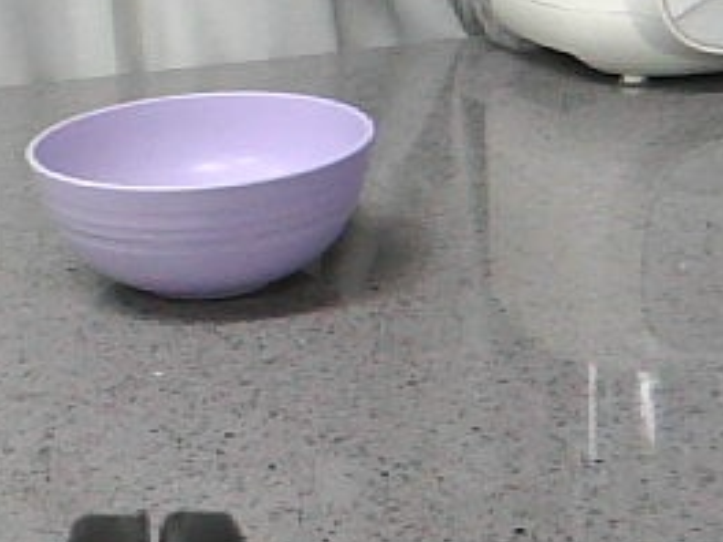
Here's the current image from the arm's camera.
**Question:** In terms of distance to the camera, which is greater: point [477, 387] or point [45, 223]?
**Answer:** Point [45, 223] is the farther one.

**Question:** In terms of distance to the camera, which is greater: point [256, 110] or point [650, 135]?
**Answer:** Point [650, 135] is the farther one.

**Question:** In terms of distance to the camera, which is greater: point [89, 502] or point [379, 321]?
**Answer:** Point [379, 321] is the farther one.

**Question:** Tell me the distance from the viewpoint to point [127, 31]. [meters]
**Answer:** The camera is 0.915 m from point [127, 31].

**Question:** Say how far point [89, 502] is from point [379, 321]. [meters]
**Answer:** Around 0.153 m, point to point.

